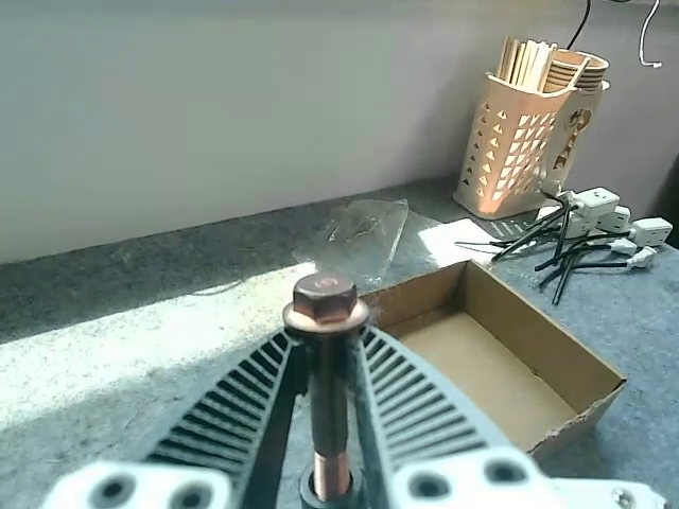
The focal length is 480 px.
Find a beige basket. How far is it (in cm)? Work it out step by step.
Position in the image: (503, 175)
Endpoints: (497, 219), (525, 91)
Apparent span = sqrt((525 - 497)^2 + (219 - 91)^2) = 131 px
True span: about 15.4 cm
Distance = focal length * true span / apparent span = 480 * 15.4 / 131 = 56.4 cm
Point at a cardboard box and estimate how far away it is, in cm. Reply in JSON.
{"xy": [536, 381], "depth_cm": 38.1}
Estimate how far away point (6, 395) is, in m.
0.319
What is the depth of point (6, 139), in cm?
37.5
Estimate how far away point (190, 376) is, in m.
0.348
